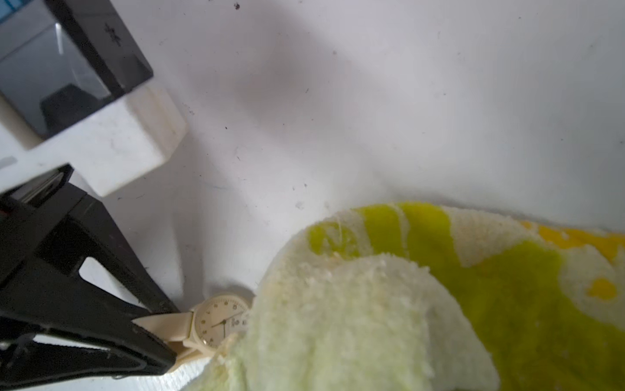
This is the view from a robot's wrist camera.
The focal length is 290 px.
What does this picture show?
A black gripper is at a cream-coloured wristwatch lying beside a fluffy cloth with green, yellow and white patches on a white surface.

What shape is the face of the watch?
The watch face is round.

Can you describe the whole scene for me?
A pale surface with small dark specks fills much of the view, and a soft, fuzzy cloth in white, green and yellow lies across the lower right. At the lower left, black gripper fingers are at a small cream watch. A white and dark piece of equipment with a glossy panel sits in the upper left corner.

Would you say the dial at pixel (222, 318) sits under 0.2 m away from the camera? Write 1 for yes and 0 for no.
1

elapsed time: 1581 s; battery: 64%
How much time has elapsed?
1581 s

